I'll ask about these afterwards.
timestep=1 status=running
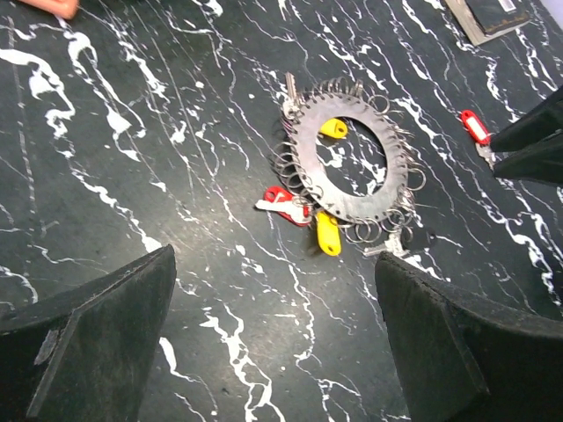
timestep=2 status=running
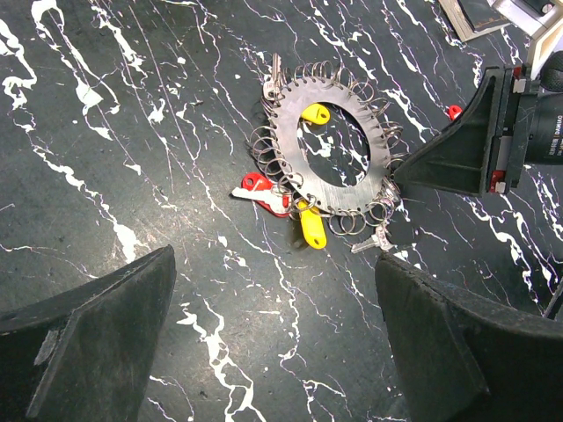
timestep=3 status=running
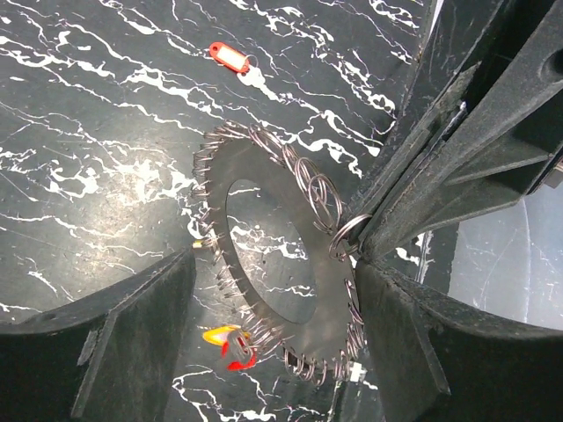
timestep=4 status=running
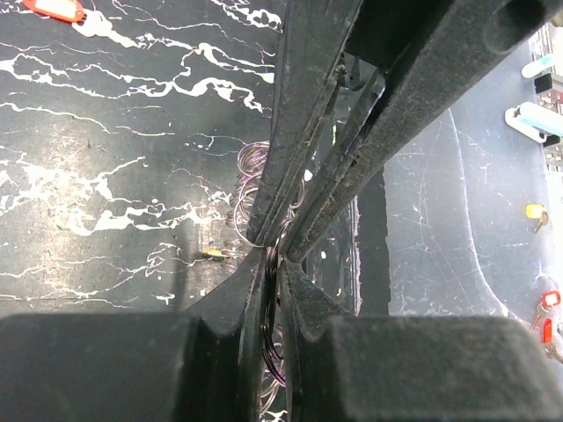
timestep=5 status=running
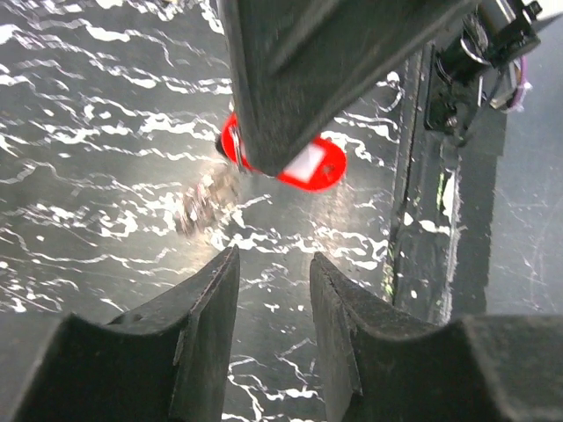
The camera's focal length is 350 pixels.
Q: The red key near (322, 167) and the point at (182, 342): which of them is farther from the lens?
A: The red key near (322, 167).
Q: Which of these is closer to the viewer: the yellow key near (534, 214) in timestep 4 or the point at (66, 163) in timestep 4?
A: The point at (66, 163) in timestep 4.
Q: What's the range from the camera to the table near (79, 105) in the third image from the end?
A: Approximately 0.333m.
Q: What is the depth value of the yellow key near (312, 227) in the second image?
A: Approximately 0.285m.
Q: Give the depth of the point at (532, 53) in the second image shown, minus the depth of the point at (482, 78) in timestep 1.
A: -0.208m.
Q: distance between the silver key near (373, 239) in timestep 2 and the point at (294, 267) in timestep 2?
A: Approximately 0.089m.
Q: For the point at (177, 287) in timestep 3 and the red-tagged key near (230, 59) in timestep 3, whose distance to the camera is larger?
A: The red-tagged key near (230, 59) in timestep 3.
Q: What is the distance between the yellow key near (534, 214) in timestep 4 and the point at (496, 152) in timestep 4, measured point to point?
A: Approximately 0.129m.
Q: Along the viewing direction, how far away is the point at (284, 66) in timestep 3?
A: Approximately 0.429m.
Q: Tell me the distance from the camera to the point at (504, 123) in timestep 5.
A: Approximately 0.472m.
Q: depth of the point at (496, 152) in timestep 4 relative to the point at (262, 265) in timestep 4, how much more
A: Approximately 0.443m.
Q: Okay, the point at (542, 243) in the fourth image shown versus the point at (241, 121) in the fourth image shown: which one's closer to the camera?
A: The point at (241, 121) in the fourth image shown.
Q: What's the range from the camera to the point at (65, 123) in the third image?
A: Approximately 0.326m.
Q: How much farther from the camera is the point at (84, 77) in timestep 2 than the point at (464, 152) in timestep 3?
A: 0.139m.
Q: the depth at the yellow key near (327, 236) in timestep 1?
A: Approximately 0.301m.
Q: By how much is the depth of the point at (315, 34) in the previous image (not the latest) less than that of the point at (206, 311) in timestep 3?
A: 0.269m.
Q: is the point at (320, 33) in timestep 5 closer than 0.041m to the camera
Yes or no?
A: No.
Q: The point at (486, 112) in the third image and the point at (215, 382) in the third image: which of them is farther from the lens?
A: The point at (215, 382) in the third image.
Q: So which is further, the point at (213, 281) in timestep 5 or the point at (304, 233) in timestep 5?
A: The point at (304, 233) in timestep 5.
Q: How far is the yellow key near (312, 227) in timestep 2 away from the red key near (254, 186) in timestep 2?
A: Approximately 0.058m.
